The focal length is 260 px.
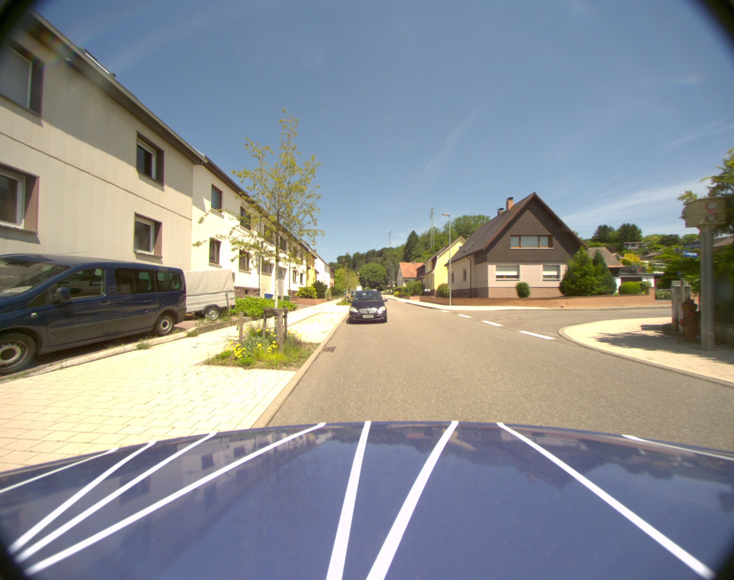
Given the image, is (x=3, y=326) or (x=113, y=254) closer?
(x=3, y=326)

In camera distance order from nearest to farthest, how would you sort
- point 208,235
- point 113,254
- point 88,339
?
point 88,339 → point 113,254 → point 208,235

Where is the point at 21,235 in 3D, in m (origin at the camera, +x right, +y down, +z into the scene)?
(-8.11, -1.33, 6.03)

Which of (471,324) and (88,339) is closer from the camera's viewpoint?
(88,339)

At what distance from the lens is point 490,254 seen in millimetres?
23572

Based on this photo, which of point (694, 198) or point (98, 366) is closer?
point (98, 366)

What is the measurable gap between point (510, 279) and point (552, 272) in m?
3.75

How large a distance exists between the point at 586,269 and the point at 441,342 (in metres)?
19.5

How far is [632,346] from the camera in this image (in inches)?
265

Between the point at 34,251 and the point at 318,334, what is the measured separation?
7.47 meters

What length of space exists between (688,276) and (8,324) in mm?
13332

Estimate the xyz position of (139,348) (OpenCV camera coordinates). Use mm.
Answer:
(-5331, 1292, 5996)

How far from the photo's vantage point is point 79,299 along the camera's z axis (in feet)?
17.2

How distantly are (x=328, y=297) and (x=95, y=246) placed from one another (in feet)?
103

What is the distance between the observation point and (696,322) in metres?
6.32

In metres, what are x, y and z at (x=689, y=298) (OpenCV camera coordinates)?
(9.12, 0.17, 7.33)

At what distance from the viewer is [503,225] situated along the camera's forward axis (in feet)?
78.0

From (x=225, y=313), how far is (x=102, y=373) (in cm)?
618

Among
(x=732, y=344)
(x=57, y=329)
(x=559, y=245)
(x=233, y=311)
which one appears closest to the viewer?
(x=57, y=329)

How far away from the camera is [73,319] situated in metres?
4.67

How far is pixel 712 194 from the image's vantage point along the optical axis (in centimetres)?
558

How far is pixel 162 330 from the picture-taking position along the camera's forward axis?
6.90m

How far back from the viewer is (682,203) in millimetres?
5988
